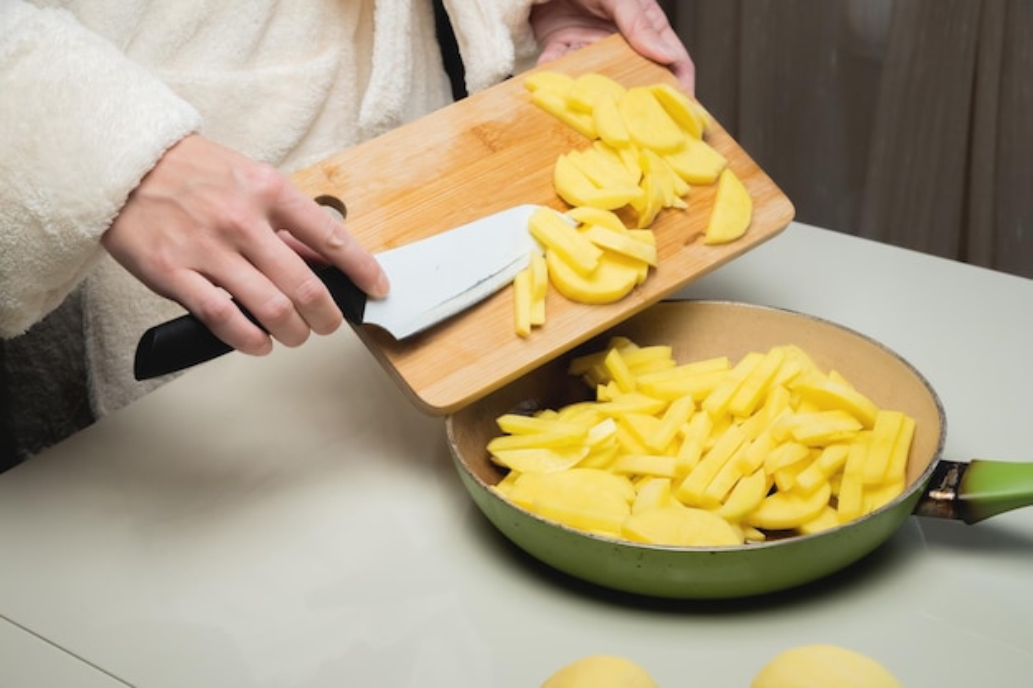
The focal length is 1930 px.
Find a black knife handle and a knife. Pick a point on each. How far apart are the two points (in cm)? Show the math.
Black knife handle: at (208, 347), depth: about 116.3 cm
Knife: at (408, 301), depth: about 121.4 cm
Offset in the image plane: about 12.1 cm
Depth offset = 121.4 - 116.3 = 5.1 cm
Straight-line distance = sqrt(offset in the image plane^2 + depth offset^2) = sqrt(12.1^2 + 5.1^2) = 13.1 cm
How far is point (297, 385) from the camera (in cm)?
135.0
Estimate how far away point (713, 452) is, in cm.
116.0
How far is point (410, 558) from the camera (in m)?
1.166
